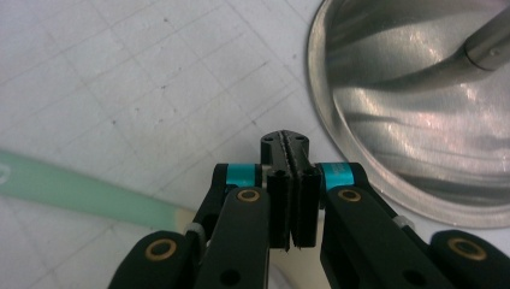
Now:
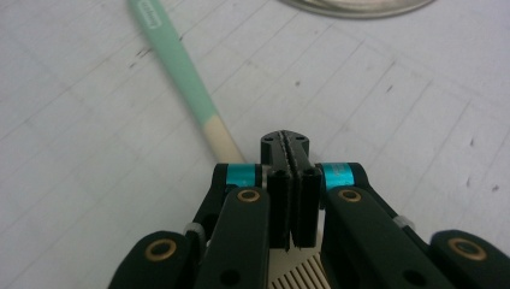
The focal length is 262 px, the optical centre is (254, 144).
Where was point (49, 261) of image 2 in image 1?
out of view
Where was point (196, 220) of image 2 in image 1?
on the gripper
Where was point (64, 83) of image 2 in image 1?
[47, 257]
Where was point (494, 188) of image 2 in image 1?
out of view
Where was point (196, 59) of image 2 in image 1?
hidden
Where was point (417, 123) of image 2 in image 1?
out of view
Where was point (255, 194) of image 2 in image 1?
on the gripper
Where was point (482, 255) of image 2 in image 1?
on the gripper
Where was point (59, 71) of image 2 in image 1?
[42, 233]
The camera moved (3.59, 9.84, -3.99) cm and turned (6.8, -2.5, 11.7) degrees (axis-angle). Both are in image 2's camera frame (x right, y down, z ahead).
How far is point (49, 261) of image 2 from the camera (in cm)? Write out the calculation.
Match in image 1: out of view, so can't triangulate
Depth ~ 10.1 cm
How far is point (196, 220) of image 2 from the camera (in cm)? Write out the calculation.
Match in image 1: it moves with the camera, so can't triangulate
Depth ~ 6.8 cm
